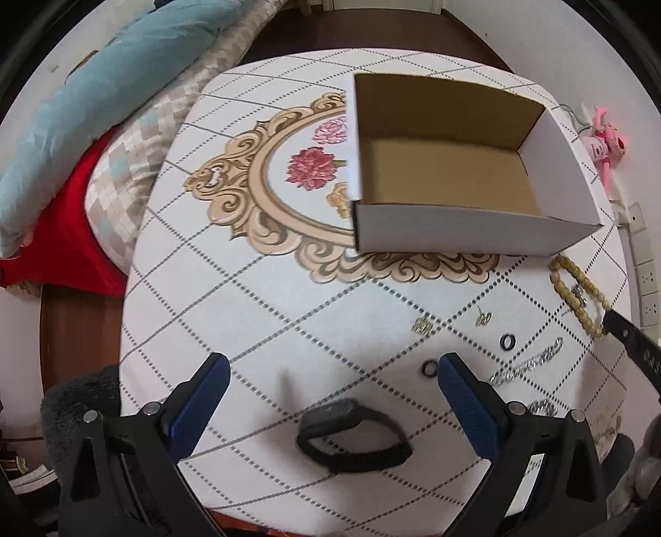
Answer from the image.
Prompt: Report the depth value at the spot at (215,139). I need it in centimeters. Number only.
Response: 23.1

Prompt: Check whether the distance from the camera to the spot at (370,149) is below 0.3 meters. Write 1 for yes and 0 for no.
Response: 1

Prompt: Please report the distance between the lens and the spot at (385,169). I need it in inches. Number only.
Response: 7.6

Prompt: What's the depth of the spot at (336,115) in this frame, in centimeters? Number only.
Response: 21.7

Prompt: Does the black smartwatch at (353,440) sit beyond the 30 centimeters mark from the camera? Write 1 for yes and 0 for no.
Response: 0

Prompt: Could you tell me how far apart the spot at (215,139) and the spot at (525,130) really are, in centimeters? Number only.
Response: 32.3

